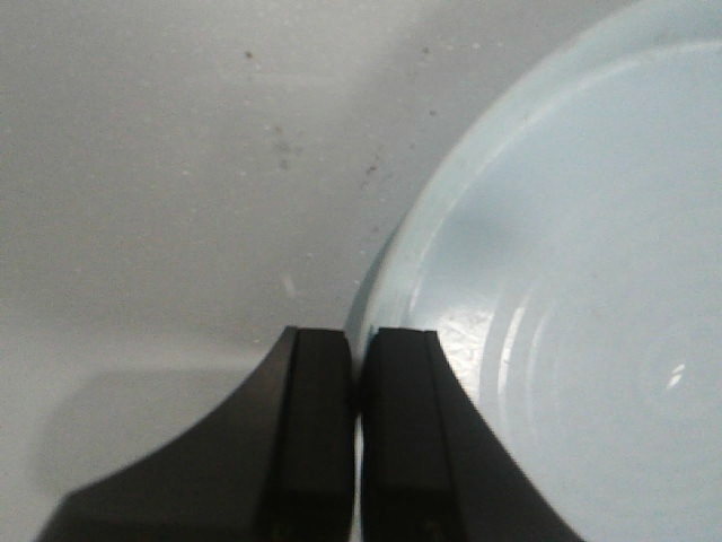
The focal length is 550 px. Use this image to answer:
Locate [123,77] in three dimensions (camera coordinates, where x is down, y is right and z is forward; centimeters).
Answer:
(-3.6, -5.0, 11.8)

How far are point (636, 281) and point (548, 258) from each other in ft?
0.08

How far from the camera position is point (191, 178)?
12.4 cm

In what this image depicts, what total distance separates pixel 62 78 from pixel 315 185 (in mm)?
57

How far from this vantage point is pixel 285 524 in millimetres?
73

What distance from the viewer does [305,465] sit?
0.250 ft

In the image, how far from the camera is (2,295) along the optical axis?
0.12 m

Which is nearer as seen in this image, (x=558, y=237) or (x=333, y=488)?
(x=333, y=488)

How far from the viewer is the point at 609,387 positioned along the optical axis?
140 mm

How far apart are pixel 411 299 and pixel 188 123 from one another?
64 millimetres

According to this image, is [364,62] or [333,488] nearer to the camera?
[333,488]

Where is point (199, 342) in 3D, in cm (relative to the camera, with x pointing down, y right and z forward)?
(2.3, -3.9, 13.2)

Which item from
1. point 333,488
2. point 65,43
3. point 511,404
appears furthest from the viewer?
point 511,404

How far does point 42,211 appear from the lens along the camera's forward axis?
12.2 centimetres

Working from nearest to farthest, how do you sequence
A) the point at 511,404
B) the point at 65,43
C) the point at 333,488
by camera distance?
the point at 333,488, the point at 65,43, the point at 511,404

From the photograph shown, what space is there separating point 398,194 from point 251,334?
48mm

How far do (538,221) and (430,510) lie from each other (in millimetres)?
78

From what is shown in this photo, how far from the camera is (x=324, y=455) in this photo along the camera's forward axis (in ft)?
0.26

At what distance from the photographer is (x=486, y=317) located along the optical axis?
0.437ft

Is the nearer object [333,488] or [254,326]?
[333,488]

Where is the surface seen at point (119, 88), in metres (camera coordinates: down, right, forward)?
(-0.033, -0.052, 0.118)

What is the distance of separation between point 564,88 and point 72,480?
0.15 metres

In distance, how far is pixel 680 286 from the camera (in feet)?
0.45
